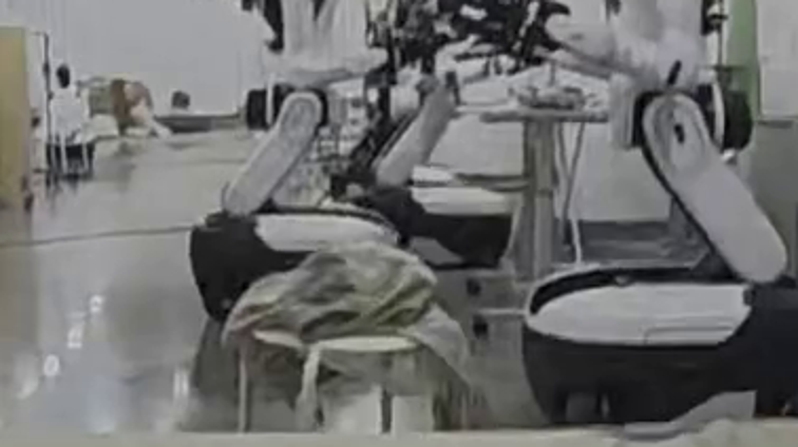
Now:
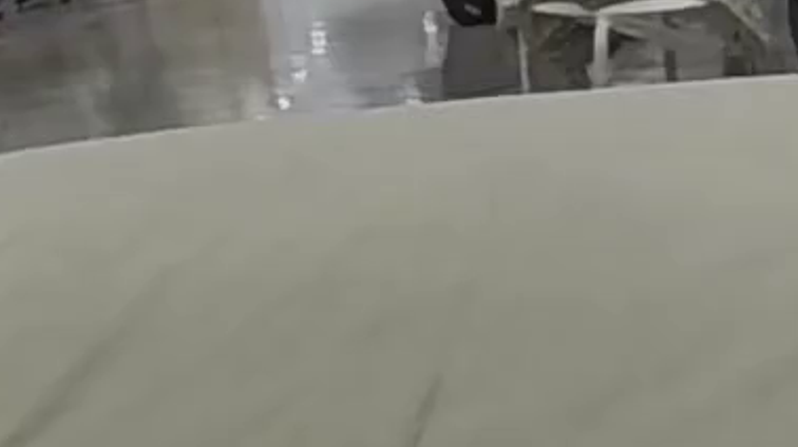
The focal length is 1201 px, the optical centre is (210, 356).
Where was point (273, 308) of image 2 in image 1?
out of view
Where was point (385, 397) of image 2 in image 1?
out of view
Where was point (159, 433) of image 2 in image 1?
out of view
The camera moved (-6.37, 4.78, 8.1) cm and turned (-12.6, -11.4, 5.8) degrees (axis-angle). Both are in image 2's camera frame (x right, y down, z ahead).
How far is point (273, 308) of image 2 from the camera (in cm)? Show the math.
In image 1: out of view, so can't triangulate
Depth ≈ 68.4 cm
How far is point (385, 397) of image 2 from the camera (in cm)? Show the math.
In image 1: out of view, so can't triangulate
Depth ≈ 55.4 cm
